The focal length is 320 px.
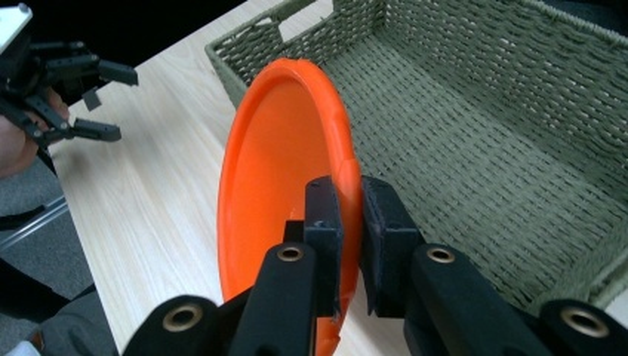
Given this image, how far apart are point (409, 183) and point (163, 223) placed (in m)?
0.291

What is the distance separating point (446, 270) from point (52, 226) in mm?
1603

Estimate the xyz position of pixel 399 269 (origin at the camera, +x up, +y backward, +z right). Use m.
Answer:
(-0.021, -0.073, 0.020)

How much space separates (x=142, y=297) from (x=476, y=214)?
0.362 metres

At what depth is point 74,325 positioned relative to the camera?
16.77 inches

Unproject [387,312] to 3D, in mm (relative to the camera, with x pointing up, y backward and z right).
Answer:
(-32, -76, 17)

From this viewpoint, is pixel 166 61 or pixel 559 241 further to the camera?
pixel 166 61

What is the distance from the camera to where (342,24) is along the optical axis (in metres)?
0.428

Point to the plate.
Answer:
[286, 178]

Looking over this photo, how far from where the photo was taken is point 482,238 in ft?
1.028

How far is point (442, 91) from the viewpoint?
0.404m

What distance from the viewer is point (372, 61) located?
1.467ft

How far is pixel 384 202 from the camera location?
8.5cm

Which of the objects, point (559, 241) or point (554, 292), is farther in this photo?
point (559, 241)

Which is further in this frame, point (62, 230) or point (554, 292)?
point (62, 230)

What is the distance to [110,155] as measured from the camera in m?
0.454

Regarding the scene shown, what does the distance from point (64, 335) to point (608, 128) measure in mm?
667

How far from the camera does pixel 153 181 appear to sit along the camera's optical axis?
41.8 centimetres
